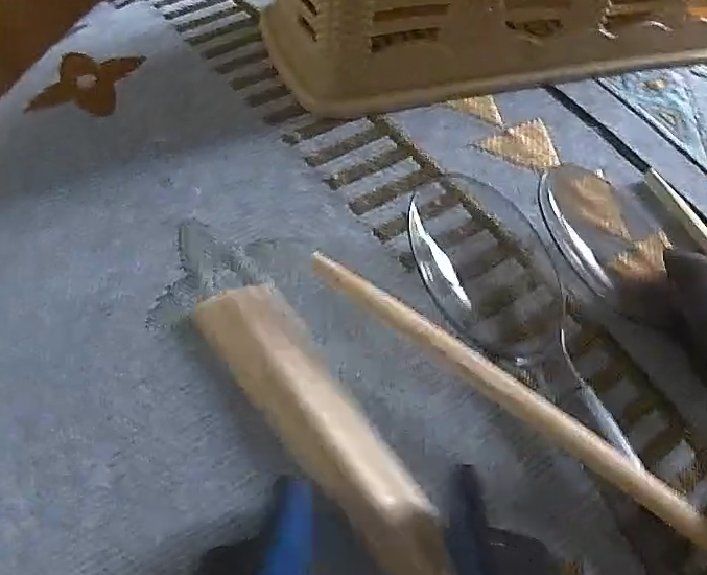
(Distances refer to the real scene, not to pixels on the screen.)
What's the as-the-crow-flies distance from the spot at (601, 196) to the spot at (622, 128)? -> A string stretched from the spot at (601, 196) to the spot at (622, 128) would measure 3.7 centimeters.
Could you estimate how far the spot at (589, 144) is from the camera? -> The camera sees the spot at (589, 144) at a depth of 19.2 centimeters.
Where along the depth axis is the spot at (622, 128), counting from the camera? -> From where the picture was taken, the spot at (622, 128) is about 19.8 centimeters away.
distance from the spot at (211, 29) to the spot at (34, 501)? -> The real-world distance between the spot at (211, 29) and the spot at (34, 501) is approximately 16.9 centimeters.
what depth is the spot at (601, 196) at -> The spot at (601, 196) appears at a camera distance of 17.9 centimeters.
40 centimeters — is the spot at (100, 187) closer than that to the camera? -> Yes
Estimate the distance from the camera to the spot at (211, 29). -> Relative to the camera, the spot at (211, 29) sits at a depth of 21.7 centimeters.
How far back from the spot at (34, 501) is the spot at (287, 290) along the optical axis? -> From the camera, the spot at (287, 290) is more distant than the spot at (34, 501) by 3.3 centimeters.
